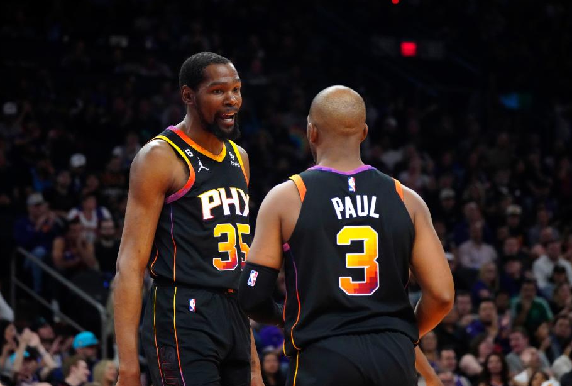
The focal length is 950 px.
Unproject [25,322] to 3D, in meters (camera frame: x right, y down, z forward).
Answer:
(-2.97, 1.48, 10.79)

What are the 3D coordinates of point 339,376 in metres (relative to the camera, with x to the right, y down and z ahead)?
(0.21, 0.71, 3.66)

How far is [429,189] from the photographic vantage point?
15.9 m

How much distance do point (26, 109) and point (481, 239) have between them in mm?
7237

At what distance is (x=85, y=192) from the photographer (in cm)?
1276

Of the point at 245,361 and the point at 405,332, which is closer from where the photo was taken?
the point at 405,332

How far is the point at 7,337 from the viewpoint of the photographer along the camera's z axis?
32.4 ft

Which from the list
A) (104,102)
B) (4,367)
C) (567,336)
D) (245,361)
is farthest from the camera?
(104,102)

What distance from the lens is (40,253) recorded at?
12.2m

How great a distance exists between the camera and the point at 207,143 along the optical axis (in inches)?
187

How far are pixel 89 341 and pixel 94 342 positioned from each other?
0.22ft

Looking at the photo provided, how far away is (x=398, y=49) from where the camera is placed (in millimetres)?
21988

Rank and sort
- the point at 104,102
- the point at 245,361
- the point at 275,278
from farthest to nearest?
the point at 104,102
the point at 245,361
the point at 275,278

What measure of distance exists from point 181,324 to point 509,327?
909 centimetres

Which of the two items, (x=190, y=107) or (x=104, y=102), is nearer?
(x=190, y=107)

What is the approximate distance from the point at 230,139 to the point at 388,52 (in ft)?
58.5

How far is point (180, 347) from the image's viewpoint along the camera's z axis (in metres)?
4.40

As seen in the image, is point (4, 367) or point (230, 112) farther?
point (4, 367)

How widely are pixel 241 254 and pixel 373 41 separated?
18230 millimetres

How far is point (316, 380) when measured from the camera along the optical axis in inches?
145

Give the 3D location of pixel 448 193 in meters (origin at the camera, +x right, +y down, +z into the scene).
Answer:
(2.69, 0.01, 15.66)

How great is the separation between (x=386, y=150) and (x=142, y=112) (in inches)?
181
